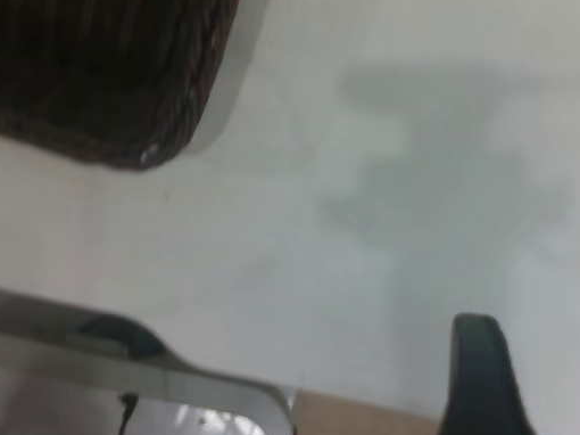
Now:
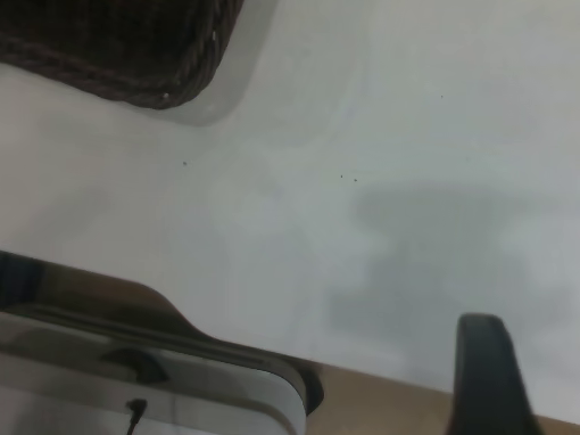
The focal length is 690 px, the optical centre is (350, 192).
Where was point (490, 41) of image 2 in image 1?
[490, 61]
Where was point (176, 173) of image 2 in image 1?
[158, 205]
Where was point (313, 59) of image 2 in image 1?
[301, 82]
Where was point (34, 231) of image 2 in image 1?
[12, 266]
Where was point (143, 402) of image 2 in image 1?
[135, 397]
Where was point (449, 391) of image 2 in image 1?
[441, 417]
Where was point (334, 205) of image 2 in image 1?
[325, 236]
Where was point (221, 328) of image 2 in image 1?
[210, 360]
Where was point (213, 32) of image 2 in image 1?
[191, 91]
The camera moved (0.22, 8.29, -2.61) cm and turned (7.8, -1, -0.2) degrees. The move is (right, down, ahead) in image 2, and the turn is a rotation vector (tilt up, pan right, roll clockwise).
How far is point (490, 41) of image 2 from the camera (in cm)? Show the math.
Match in image 1: (490, 61)
Lens distortion: small
Corrected for the turn = (490, 61) rotated by (-7.8, 1, 0.2) degrees = (501, 157)
Parallax in y = 157 - 41 = 116 px
Pixels from centre = 157 - 192 = -35 px
Depth = (focal length × move down - pixels from centre × move ahead) / parallax = (690 × 8.29 - (-35) × (-2.61)) / 116 = (5720.1 - 91.35) / 116 = 5628.75 / 116 = 48.5 cm
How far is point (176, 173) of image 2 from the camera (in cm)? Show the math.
Match in image 1: (158, 205)
Lens distortion: small
Corrected for the turn = (158, 205) rotated by (-7.8, 1, 0.2) degrees = (169, 299)
Parallax in y = 299 - 173 = 126 px
Pixels from centre = 299 - 192 = 107 px
Depth = (focal length × move down - pixels from centre × move ahead) / parallax = (690 × 8.29 - 107 × (-2.61)) / 126 = (5720.1 - (-279.27)) / 126 = 5999.37 / 126 = 47.6 cm
